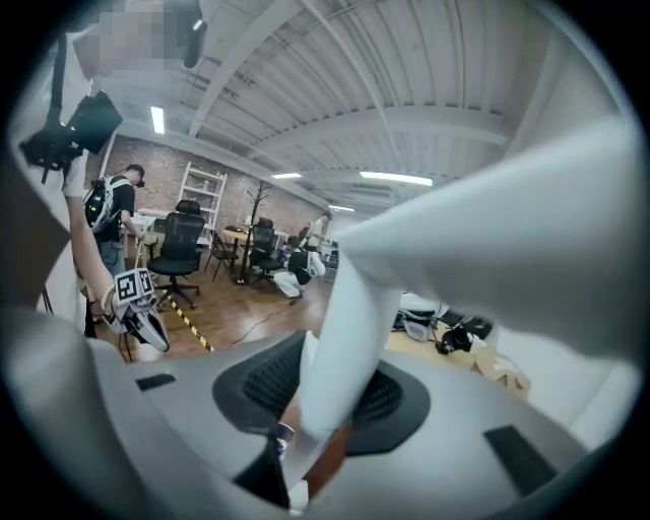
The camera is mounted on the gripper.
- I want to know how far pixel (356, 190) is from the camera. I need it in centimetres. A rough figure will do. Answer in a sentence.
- Pixel (356, 190) has a depth from the camera of 441 centimetres.
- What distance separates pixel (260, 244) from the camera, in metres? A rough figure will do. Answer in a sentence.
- The camera sees pixel (260, 244) at a depth of 2.59 metres.
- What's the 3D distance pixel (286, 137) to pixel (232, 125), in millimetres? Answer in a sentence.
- The direct distance between pixel (286, 137) and pixel (232, 125) works out to 1409 millimetres.
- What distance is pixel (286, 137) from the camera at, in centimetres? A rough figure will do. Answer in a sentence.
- Pixel (286, 137) is at a depth of 247 centimetres.
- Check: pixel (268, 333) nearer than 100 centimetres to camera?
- No
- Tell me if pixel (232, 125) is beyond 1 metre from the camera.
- Yes
